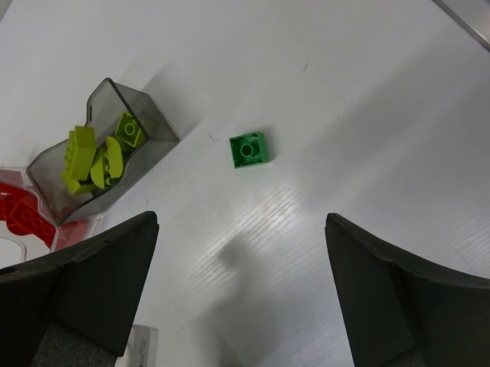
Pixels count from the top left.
Seen from the camera, in which direction would pushing the dark green lego at <249, 147> sideways never bring it nearer to the green brick at <82, 145>: left or right?
right
Looking through the wrist camera, on which side of the gripper would you not find the green brick at <82, 145>: right or left?
right
